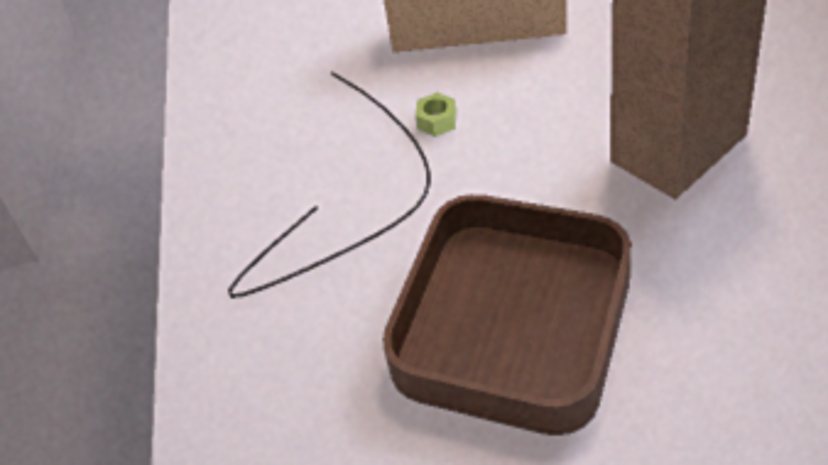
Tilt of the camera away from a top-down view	41°
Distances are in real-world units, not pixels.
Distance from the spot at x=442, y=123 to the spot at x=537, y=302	22.8 centimetres
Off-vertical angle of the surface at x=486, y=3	0°
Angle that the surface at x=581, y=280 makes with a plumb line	90°
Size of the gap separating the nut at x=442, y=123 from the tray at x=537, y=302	12.2 centimetres
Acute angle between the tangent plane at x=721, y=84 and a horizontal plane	90°
